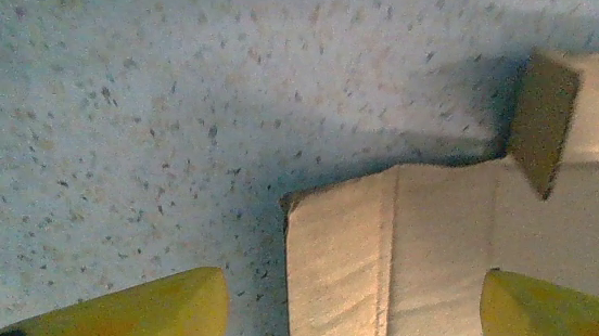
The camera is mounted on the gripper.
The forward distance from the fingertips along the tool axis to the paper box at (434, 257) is 75 mm.
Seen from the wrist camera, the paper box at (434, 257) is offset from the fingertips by 36 mm right.
